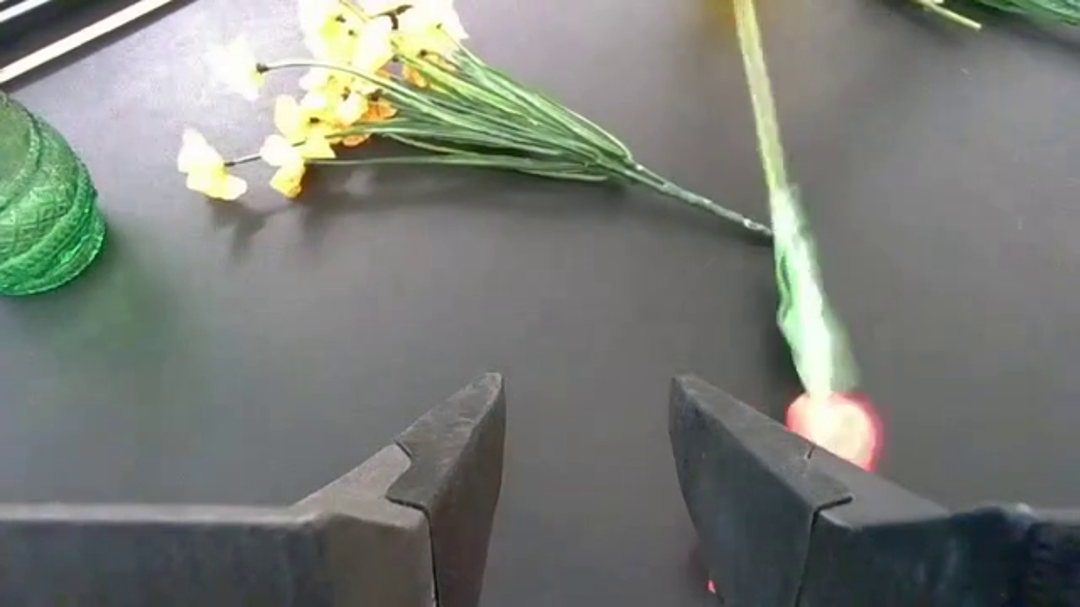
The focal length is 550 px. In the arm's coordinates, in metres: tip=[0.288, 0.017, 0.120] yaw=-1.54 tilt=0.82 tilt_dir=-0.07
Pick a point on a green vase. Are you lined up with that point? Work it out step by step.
Green vase: pixel (51, 218)
Going straight down, the gripper lands at: (535, 496)
Error right in the picture ~ -0.204 m
Error up in the picture ~ 0.100 m
Picture right, in the arm's axes = (cos(yaw), sin(yaw)) = (cos(-1.54), sin(-1.54)) = (0.031, -1.000)
Picture up, in the arm's axes = (-sin(yaw), cos(yaw)) = (1.000, 0.031)
Move = error right * picture right + error up * picture up = -0.204 * (0.031, -1.000) + 0.100 * (1.000, 0.031) = (0.094, 0.207) m
Target = tip + move = (0.288, 0.017) + (0.094, 0.207) = (0.382, 0.224) m
Distance to move = sqrt(0.094**2 + 0.207**2) = 0.227 m
Lined up (within 0.02 m)? 0.227 >= 0.02, so no
